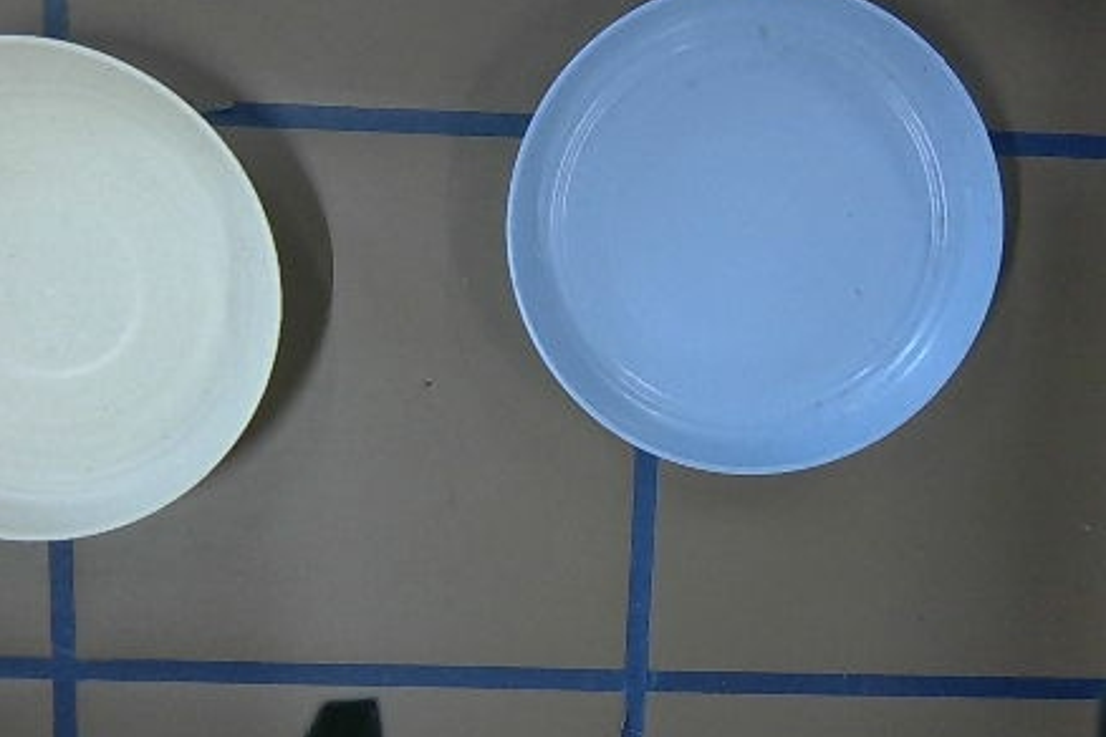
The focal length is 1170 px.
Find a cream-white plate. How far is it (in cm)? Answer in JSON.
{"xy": [61, 291], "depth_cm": 48.3}
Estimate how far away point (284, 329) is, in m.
0.49
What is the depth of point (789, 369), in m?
0.50
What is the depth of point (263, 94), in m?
0.48
